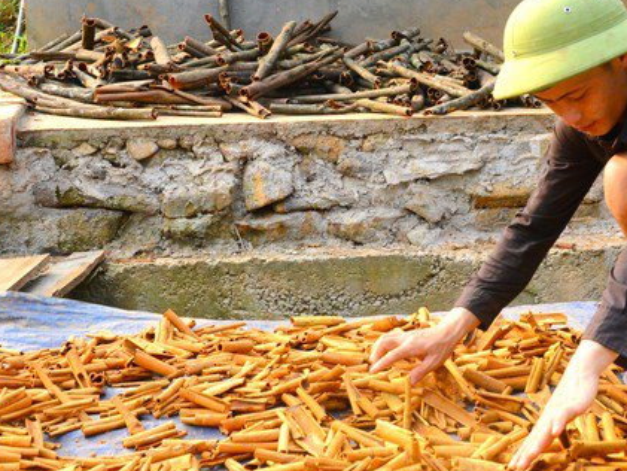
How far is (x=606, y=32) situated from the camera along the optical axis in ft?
8.27

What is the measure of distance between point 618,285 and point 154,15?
4.47 m

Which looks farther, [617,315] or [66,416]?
[66,416]

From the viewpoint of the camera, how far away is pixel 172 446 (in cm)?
279

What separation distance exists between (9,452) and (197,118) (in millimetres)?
2580

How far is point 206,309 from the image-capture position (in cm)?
501

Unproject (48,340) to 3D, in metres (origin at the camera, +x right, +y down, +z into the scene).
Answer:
(-0.91, 0.36, 3.76)

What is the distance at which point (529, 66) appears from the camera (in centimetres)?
251

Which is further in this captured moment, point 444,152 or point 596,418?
point 444,152

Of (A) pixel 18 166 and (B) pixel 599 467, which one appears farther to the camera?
(A) pixel 18 166

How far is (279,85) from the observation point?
5342mm

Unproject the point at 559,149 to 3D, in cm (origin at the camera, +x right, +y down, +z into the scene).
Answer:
(67, -24, 298)

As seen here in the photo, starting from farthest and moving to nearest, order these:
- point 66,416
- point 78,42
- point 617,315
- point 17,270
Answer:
point 78,42 → point 17,270 → point 66,416 → point 617,315

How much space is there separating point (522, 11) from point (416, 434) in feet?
3.53

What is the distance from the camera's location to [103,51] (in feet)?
19.1

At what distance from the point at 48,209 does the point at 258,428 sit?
2.53 metres

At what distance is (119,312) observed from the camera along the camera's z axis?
408 cm

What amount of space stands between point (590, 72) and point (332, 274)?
8.39ft

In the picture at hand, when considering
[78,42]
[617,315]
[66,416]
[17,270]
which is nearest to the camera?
[617,315]

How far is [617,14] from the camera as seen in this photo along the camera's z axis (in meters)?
2.56

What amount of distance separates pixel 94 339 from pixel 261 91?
200 cm

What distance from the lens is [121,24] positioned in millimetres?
6422

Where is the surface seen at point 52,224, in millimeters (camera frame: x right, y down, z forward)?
(-1204, -52, 5079)
